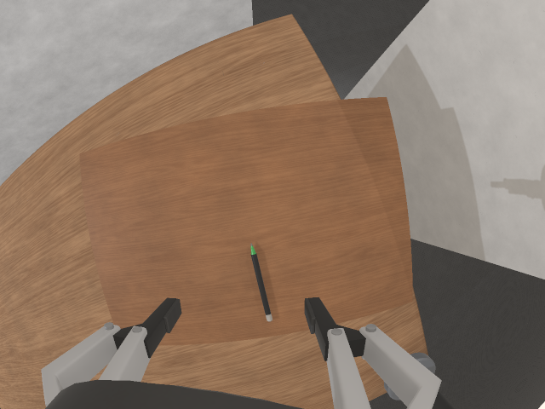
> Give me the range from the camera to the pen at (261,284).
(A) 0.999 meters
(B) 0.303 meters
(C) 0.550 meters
(B) 0.303 meters
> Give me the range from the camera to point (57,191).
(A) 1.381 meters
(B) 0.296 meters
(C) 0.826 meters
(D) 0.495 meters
(B) 0.296 meters
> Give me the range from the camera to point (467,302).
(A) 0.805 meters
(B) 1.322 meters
(B) 1.322 meters
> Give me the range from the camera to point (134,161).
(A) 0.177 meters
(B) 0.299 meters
(B) 0.299 meters
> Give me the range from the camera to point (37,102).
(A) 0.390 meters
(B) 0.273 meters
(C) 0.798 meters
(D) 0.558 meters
(A) 0.390 meters
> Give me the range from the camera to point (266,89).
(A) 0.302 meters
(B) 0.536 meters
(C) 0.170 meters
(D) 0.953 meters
(A) 0.302 meters
